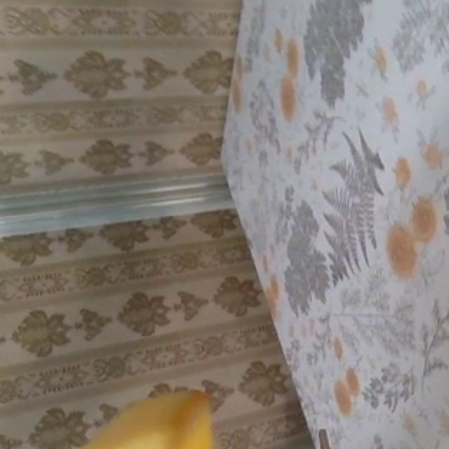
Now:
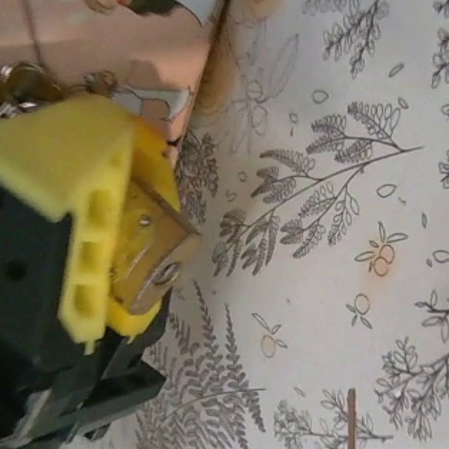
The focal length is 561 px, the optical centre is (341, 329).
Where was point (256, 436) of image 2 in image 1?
out of view
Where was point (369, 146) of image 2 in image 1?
out of view
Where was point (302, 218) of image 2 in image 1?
out of view
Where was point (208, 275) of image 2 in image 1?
out of view
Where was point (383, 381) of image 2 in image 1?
out of view
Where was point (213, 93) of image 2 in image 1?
out of view
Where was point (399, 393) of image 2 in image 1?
out of view
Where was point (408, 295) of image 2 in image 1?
out of view
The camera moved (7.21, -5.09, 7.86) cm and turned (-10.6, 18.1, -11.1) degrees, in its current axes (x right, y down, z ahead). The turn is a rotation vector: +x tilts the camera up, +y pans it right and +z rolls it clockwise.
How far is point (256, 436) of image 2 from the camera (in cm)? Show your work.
Same point in image 1: out of view, so can't triangulate
Depth by eye ≈ 20.5 cm
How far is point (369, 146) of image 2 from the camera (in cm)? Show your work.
Same point in image 1: out of view, so can't triangulate
Depth by eye ≈ 14.0 cm
